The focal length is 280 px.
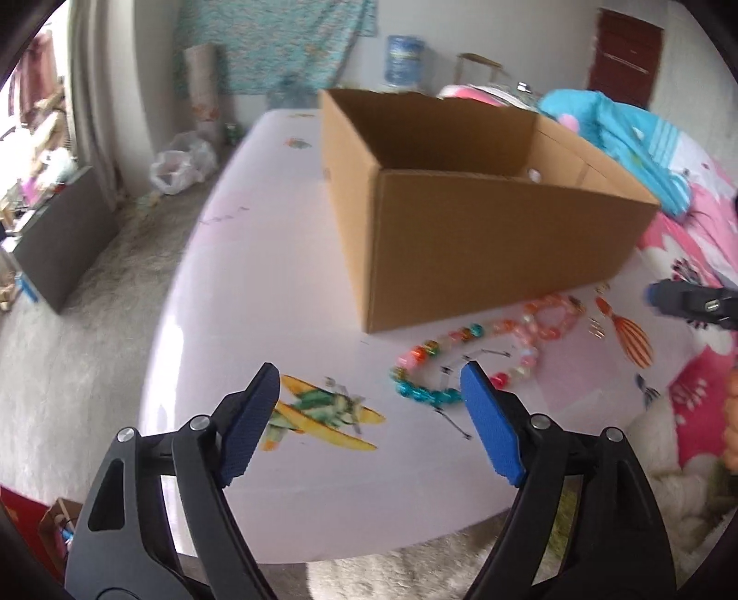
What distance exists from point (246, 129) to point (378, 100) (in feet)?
6.07

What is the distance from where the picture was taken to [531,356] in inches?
7.19

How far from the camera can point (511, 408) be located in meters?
0.08

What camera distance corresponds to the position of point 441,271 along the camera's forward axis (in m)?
0.15

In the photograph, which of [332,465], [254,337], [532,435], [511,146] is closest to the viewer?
[532,435]

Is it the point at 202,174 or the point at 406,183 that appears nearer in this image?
the point at 406,183

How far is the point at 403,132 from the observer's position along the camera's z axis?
291 millimetres

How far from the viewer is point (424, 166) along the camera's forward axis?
332 millimetres

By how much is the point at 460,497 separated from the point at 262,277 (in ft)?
0.68

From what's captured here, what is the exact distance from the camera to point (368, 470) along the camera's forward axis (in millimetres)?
133

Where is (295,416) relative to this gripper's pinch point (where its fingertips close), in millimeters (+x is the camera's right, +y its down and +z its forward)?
(-43, 35, 19)

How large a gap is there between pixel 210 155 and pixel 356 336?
5.140ft

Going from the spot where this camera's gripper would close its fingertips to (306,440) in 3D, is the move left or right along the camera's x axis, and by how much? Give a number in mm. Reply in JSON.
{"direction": "left", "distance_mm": 36}

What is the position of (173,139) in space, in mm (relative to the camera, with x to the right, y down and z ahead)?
(-1129, -887, 1147)

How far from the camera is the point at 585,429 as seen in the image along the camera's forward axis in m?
0.14

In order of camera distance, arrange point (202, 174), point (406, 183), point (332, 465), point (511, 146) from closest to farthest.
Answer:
point (406, 183), point (332, 465), point (511, 146), point (202, 174)

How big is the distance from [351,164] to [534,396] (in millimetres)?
187

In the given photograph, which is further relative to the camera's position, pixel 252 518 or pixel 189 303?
pixel 189 303

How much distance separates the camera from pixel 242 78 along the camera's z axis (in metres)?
1.30

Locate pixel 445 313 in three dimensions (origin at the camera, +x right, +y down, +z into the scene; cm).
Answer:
(5.1, 1.2, 19.3)

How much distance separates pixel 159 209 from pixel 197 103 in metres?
0.75

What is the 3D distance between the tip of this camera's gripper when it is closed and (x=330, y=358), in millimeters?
53

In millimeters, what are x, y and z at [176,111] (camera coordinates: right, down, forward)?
(-1227, -1155, 1192)

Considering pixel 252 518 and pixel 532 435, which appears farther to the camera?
pixel 252 518

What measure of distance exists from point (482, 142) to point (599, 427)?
0.35 meters

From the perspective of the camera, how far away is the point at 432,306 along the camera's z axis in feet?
0.60

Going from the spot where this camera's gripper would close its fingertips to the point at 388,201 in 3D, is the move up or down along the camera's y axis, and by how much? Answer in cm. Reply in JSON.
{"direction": "up", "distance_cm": 7.3}
